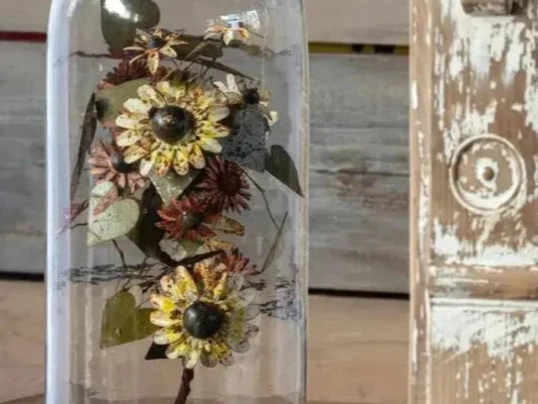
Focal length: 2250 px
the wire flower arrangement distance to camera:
1.69 m
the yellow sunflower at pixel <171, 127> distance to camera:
1.68 m
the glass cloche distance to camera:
1.69 m
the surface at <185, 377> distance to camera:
1.73 m
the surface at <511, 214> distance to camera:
2.45 m
